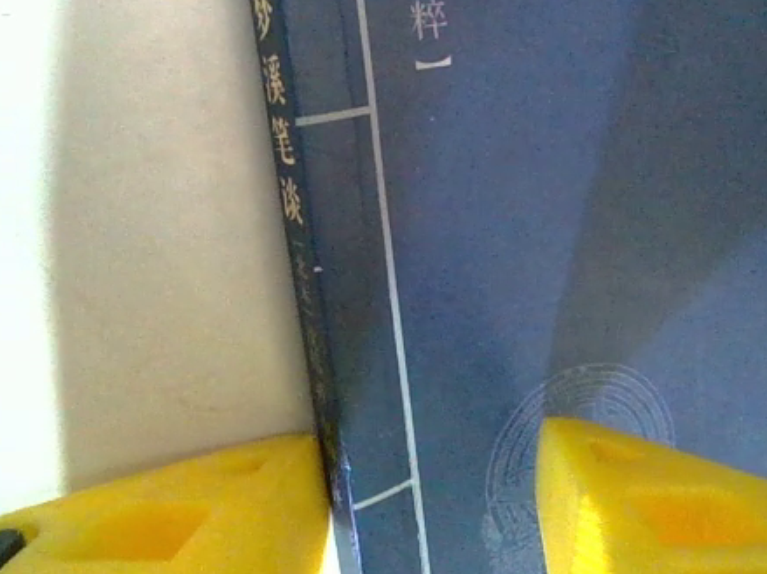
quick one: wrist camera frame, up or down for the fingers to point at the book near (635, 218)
up

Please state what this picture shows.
The picture shows a close view of a dark blue book with Chinese characters on its spine, positioned between two yellow gripper fingers.

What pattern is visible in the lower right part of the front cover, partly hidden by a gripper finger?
Faint concentric curved lines

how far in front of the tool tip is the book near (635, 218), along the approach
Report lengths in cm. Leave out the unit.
1.4

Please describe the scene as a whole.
A dark blue book with pale lines along its cover and Chinese characters on its spine fills much of the view, resting on a pale surface. Two yellow gripper fingers with openings in them extend in from the lower left and lower right. Shadows fall across the right side of the cover and on the surface to the left.

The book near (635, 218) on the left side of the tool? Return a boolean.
False

